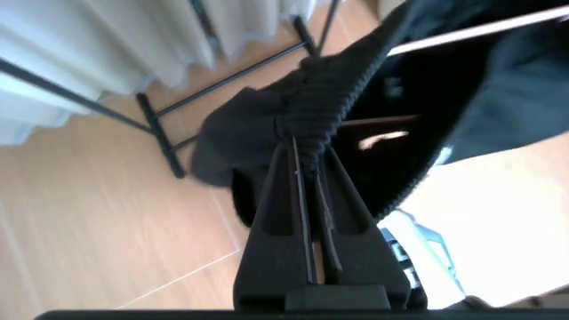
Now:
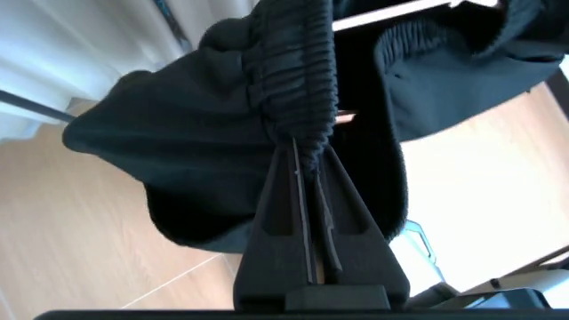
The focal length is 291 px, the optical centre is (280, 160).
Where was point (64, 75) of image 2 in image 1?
[99, 69]
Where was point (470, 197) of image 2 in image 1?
[493, 212]
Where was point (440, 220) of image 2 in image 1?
[461, 232]
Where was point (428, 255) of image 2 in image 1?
[449, 267]
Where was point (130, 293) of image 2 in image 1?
[147, 285]
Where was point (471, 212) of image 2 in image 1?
[493, 227]
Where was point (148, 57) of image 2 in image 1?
[180, 56]
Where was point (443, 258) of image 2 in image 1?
[461, 271]
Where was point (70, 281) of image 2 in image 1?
[91, 269]
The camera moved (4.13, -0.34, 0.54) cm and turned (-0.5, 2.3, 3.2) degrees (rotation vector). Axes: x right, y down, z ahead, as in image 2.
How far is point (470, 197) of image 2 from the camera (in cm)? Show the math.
Match in image 1: (493, 212)
Lens distortion: small
Corrected for the turn = (493, 212) rotated by (0.5, -2.3, -3.2) degrees = (478, 197)
Disparity in x = 478 − 470 = 8 px, too small to triangulate
Depth by eye ≈ 127.4 cm
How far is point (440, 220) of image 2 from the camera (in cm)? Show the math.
Match in image 1: (461, 232)
Lens distortion: small
Corrected for the turn = (461, 232) rotated by (0.5, -2.3, -3.2) degrees = (448, 218)
Disparity in x = 448 − 440 = 8 px, too small to triangulate
Depth by eye ≈ 125.7 cm
